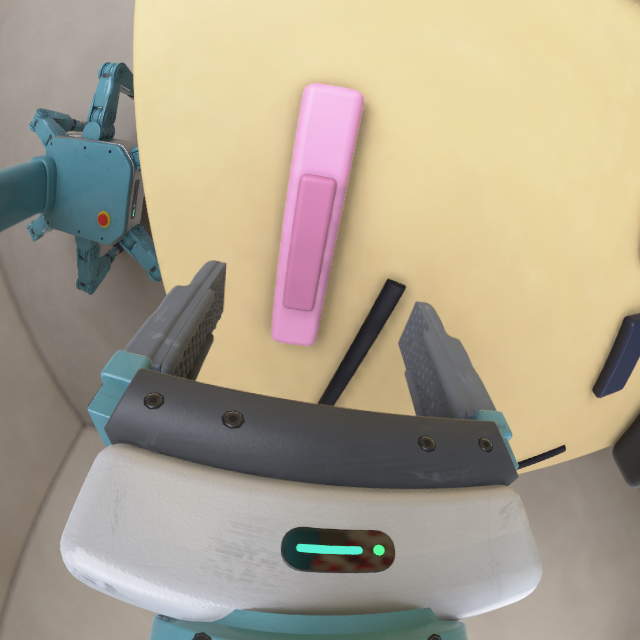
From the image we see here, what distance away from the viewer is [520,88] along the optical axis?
0.130m

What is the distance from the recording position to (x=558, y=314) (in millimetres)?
225

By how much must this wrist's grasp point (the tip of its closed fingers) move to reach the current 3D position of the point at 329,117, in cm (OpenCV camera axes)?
(0.6, -10.3, -1.0)

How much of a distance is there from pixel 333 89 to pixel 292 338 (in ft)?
0.550

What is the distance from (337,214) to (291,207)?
1.09 inches

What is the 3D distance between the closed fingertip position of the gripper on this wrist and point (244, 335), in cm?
10.8

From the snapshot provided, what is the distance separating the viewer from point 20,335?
1.126 meters

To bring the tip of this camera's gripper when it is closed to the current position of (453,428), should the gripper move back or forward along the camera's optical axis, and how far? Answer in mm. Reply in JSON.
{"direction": "back", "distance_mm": 85}

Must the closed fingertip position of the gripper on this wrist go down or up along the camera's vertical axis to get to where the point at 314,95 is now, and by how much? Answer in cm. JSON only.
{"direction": "up", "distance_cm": 11.4}

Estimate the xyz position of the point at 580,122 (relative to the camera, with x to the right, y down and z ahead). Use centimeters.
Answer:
(19.2, -14.6, 13.4)

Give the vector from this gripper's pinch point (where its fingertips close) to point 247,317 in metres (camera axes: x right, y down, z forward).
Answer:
(-0.055, 0.006, 0.078)

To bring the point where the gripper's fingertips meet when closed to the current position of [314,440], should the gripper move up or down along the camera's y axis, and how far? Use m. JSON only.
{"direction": "down", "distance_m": 0.032}

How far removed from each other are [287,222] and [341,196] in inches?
1.42

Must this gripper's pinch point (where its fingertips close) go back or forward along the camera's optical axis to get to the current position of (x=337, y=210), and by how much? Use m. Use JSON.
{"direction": "forward", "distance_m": 0.020}

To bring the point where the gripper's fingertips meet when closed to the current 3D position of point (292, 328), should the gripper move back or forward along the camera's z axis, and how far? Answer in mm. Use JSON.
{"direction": "forward", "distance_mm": 66}

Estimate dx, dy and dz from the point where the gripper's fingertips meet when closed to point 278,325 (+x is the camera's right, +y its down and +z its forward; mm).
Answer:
(-29, 11, 65)

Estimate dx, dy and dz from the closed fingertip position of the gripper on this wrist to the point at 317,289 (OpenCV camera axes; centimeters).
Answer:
(-0.1, -1.2, 4.6)

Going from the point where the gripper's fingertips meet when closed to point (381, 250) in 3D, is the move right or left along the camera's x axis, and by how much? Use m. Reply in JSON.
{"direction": "right", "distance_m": 0.042}

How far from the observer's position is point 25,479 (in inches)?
38.89

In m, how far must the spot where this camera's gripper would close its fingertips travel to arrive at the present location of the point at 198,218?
0.107
